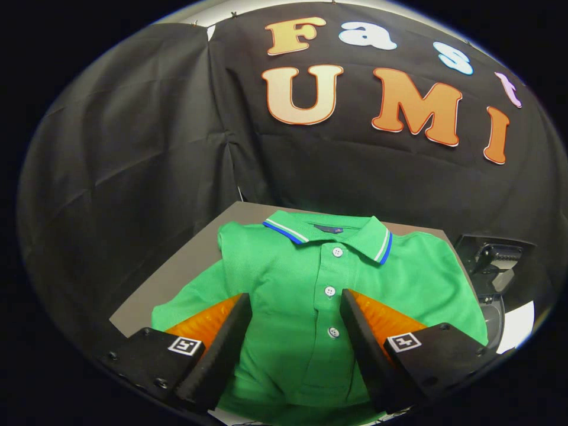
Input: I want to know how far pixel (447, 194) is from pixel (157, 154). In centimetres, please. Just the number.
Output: 118.6
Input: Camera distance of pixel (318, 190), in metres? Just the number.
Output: 0.878
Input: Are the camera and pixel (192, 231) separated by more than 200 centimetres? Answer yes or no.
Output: no
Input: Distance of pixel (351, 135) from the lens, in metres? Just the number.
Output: 0.679
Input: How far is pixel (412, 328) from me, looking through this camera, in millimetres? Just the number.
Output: 70
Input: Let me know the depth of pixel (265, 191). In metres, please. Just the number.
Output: 1.025
